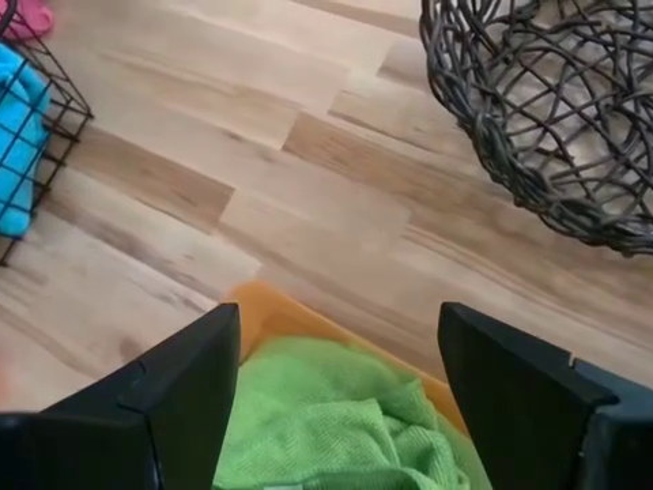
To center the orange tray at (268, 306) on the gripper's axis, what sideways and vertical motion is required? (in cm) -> 3.6 cm to the left; 9.3 cm down
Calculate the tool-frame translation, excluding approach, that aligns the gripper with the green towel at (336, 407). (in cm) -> 0.8 cm to the right; 11.8 cm down
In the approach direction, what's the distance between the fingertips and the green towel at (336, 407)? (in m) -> 0.107 m
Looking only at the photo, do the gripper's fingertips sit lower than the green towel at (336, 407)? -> no
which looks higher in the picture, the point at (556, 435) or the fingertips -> the fingertips
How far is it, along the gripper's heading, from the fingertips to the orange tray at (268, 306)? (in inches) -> 7.1 in
